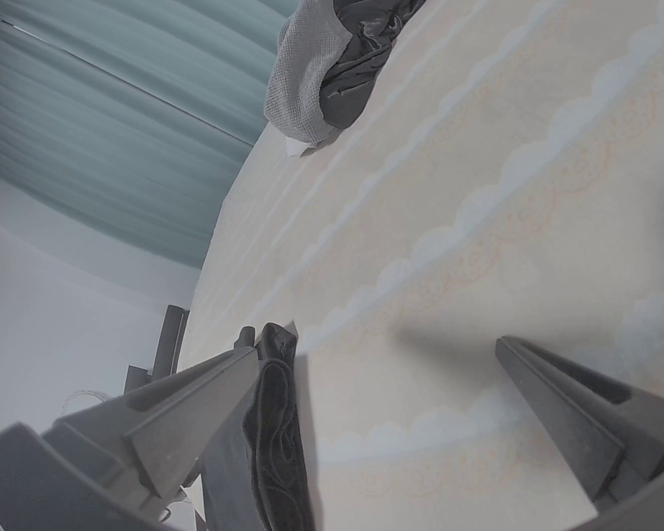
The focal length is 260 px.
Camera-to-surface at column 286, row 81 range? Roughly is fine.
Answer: 9 inches or so.
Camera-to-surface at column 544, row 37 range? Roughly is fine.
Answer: 3 inches or so.
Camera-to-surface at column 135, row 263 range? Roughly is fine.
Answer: 88 inches or so.
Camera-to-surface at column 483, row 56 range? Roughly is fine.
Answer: 4 inches or so.
